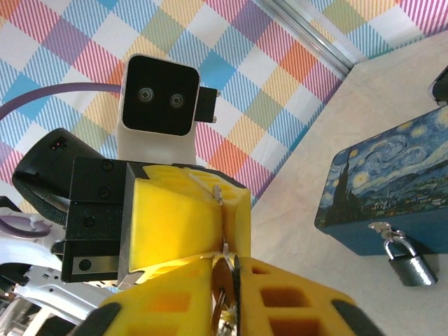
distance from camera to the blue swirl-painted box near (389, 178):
0.29 m
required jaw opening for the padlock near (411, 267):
0.03 m
